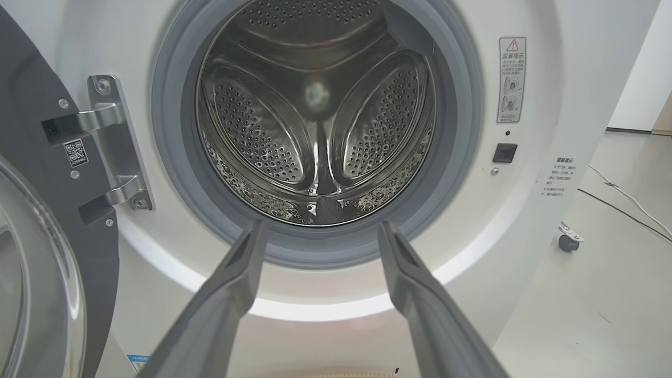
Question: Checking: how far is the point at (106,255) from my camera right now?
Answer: roughly 25.2 cm

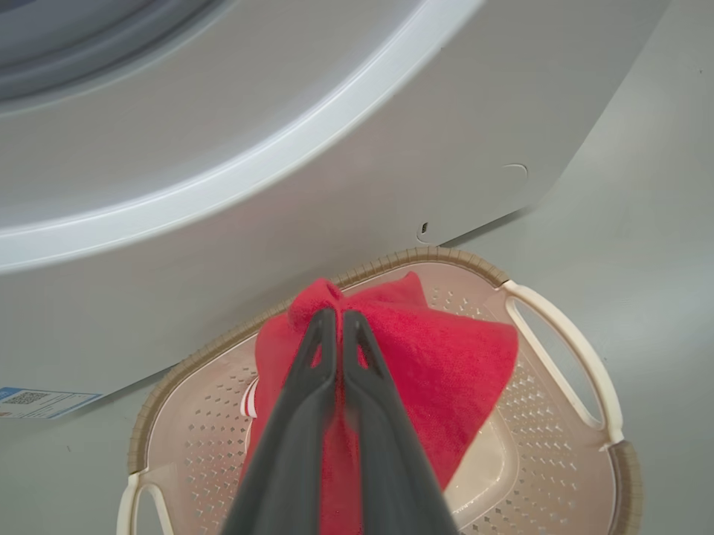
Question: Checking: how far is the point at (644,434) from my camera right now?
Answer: roughly 36.9 cm

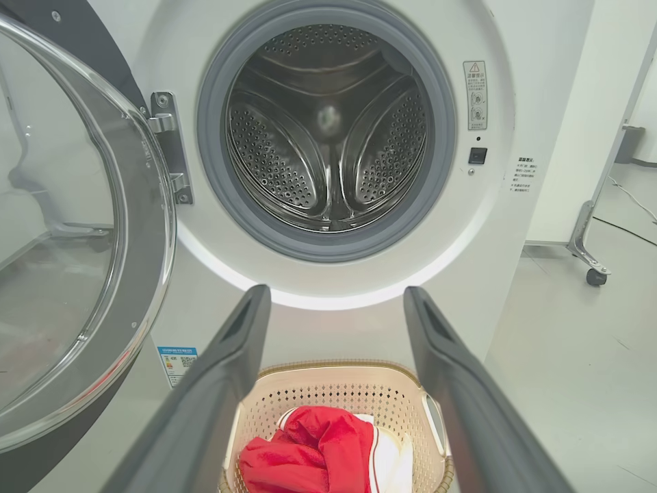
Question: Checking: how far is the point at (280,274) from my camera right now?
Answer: roughly 52.5 cm

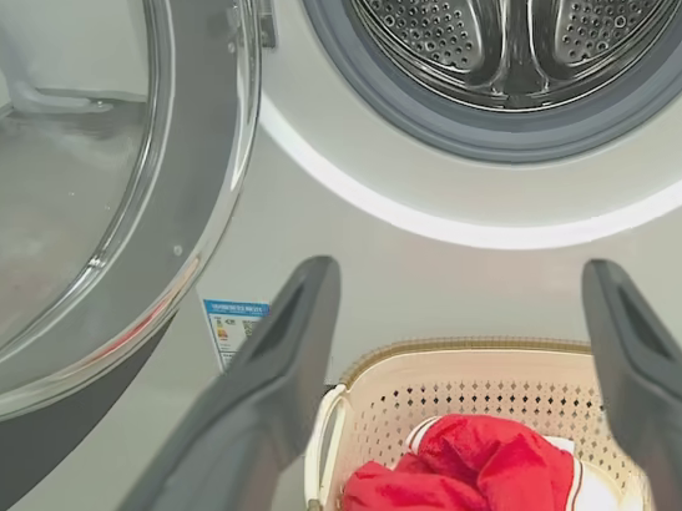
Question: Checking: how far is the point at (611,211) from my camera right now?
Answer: roughly 50.0 cm

